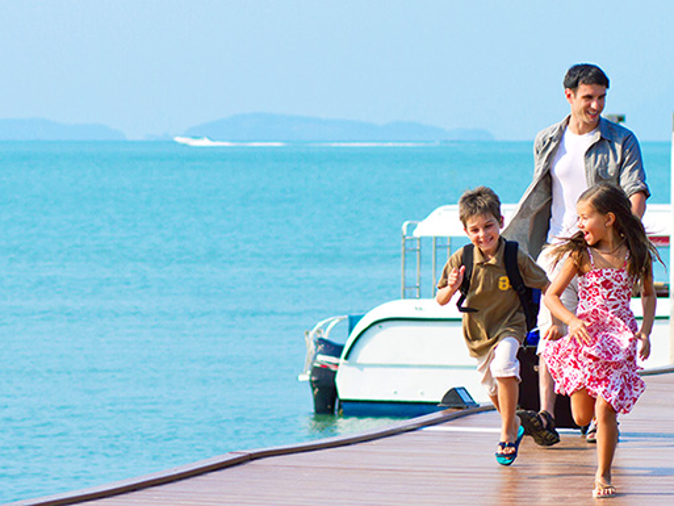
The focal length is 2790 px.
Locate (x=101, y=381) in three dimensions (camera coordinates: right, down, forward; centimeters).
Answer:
(-392, 215, 4650)

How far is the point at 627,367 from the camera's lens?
1082cm

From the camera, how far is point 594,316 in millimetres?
10968

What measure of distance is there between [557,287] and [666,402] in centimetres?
505

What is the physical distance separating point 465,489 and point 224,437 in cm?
2649

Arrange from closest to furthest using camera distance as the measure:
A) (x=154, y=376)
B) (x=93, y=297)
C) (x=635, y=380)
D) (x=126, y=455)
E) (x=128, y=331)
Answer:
(x=635, y=380), (x=126, y=455), (x=154, y=376), (x=128, y=331), (x=93, y=297)

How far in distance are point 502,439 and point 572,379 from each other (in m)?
1.11

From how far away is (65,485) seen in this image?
31450 mm

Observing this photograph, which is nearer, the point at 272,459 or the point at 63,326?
the point at 272,459

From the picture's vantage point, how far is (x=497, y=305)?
11909 millimetres

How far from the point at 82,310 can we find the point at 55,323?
5.57 meters

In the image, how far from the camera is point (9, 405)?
42.8 meters

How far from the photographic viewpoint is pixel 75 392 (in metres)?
44.7

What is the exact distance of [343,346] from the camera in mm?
35876

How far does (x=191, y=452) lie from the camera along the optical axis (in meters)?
35.8

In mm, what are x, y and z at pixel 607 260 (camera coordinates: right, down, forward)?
(1071, 31, 11015)

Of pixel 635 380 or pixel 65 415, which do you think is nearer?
pixel 635 380

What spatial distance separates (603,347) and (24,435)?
28.1 meters

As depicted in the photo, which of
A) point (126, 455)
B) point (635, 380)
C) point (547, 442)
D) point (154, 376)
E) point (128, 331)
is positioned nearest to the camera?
point (635, 380)

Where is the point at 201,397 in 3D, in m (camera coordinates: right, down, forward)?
(-2.13, 2.27, 43.77)

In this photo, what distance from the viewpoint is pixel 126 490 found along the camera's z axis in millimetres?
10883

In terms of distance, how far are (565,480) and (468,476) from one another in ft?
1.49
